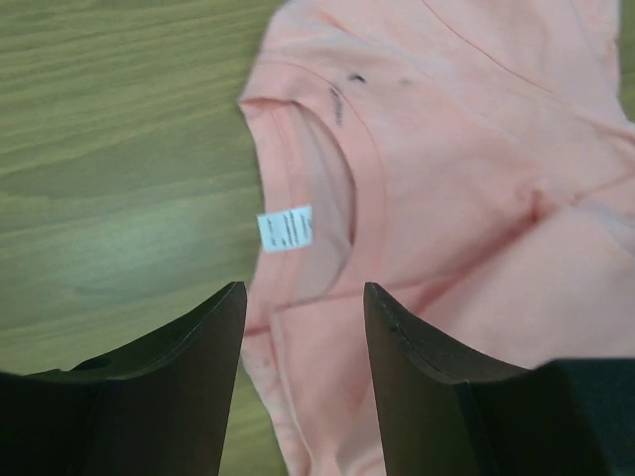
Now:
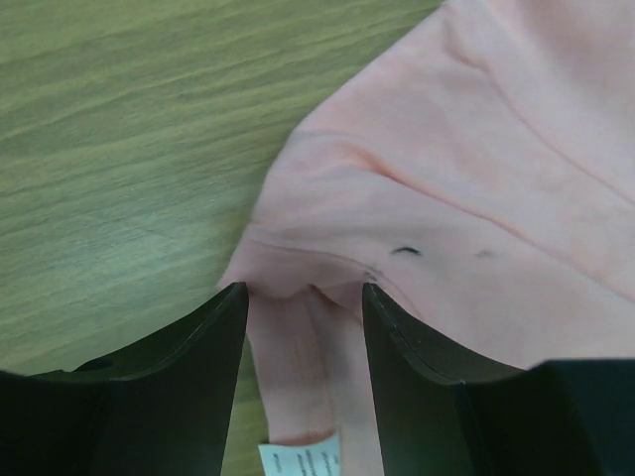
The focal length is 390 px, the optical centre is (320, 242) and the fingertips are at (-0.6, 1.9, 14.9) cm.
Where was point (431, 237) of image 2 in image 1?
[370, 67]
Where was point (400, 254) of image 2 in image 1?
[353, 81]
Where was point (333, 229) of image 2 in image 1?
[310, 50]
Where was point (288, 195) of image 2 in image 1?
[284, 29]
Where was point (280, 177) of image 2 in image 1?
[279, 17]
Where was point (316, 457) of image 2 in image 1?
[296, 218]
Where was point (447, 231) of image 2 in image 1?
[380, 62]
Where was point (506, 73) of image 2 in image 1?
out of view
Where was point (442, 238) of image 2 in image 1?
[377, 68]
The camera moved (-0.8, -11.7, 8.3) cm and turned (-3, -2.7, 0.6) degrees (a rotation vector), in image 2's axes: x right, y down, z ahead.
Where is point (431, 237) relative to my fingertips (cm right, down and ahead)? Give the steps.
Match in image 1: (370, 67)
Lens distortion: small
With the camera's turn undone = (370, 67) rotated by (3, 2.7, -0.6) degrees = (388, 40)
Shift in y = 40 - 237 = -197 px
Pixels from centre = 40 - 242 = -202 px
Depth = (focal length · move down - pixels from centre · move ahead) / shift = (390 · (-11.7) - (-202) · 8.3) / (-197) = (-4563 - (-1676.6)) / (-197) = -2886.4 / (-197) = 14.7 cm
Right of the camera = (x - centre x) · depth / focal length = (431 - 320) · 14.7 / 390 = 4.2 cm
Down from the camera = (y - centre y) · depth / focal length = (237 - 242) · 14.7 / 390 = -0.2 cm
From the fingertips = (right, down, depth) - fingertips = (4.2, -0.2, 14.7) - (-0.6, 1.9, 14.9) = (4.8, -2.1, -0.2) cm
Would closing now pinch that exact spot? maybe
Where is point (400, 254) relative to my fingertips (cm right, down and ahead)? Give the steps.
Match in image 1: (353, 81)
Lens distortion: small
With the camera's turn undone = (353, 81) rotated by (3, 2.7, -0.6) degrees = (371, 55)
Shift in y = 55 - 254 = -199 px
Pixels from centre = 55 - 242 = -187 px
Depth = (focal length · move down - pixels from centre · move ahead) / shift = (390 · (-11.7) - (-187) · 8.3) / (-199) = (-4563 - (-1552.1)) / (-199) = -3010.9 / (-199) = 15.1 cm
Right of the camera = (x - centre x) · depth / focal length = (400 - 320) · 15.1 / 390 = 3.1 cm
Down from the camera = (y - centre y) · depth / focal length = (254 - 242) · 15.1 / 390 = 0.5 cm
From the fingertips = (right, down, depth) - fingertips = (3.1, 0.5, 15.1) - (-0.6, 1.9, 14.9) = (3.7, -1.4, 0.2) cm
Would closing now pinch that exact spot? maybe
